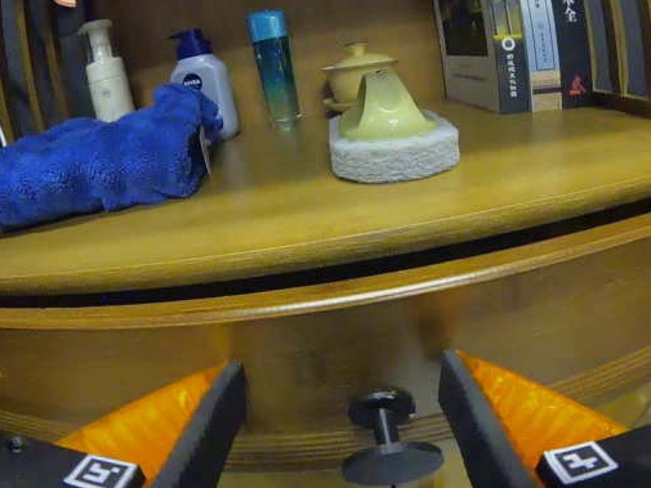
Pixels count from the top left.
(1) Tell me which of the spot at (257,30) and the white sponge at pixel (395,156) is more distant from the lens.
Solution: the spot at (257,30)
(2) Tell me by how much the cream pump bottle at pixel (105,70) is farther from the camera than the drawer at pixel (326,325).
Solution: approx. 23.9cm
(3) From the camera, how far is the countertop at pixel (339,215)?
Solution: approx. 19.2cm
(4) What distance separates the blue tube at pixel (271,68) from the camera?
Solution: approx. 39.9cm
